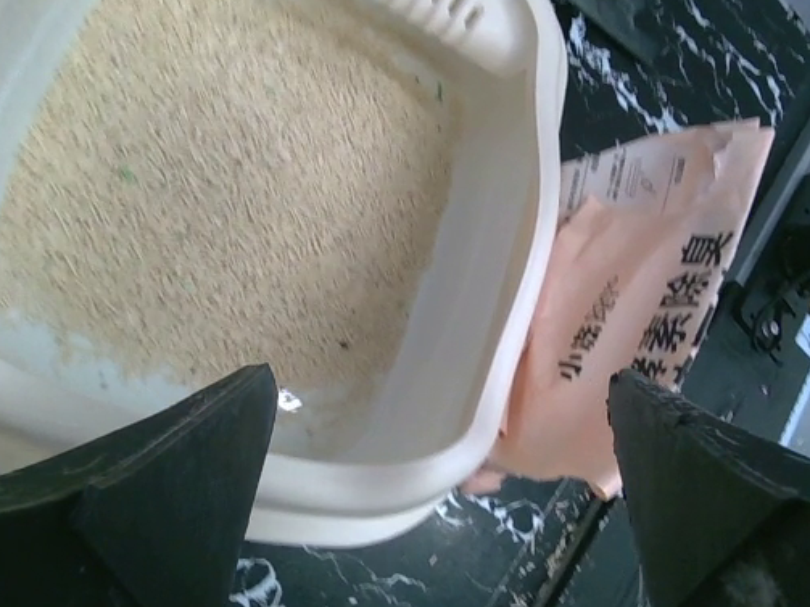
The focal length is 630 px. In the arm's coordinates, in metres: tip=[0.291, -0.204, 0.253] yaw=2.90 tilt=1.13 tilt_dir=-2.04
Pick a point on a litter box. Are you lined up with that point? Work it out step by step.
Litter box: pixel (363, 491)
Going straight down, the gripper lands at: (260, 411)
Gap right in the image ≈ 0.013 m
Gap up in the image ≈ -0.033 m
Image right, in the arm's axes = (cos(yaw), sin(yaw)) = (cos(2.90), sin(2.90)) = (-0.971, 0.239)
Image up, in the arm's axes = (-sin(yaw), cos(yaw)) = (-0.239, -0.971)
Move = gap right × image right + gap up × image up = 0.013 × (-0.971, 0.239) + (-0.033) × (-0.239, -0.971) = (-0.005, 0.035) m
New position = tip + move = (0.291, -0.204) + (-0.005, 0.035) = (0.286, -0.169) m
Length of the move = √((-0.005)² + 0.035²) = 0.035 m
Lined up (within 0.02 m)? 0.035 ≥ 0.02, so no
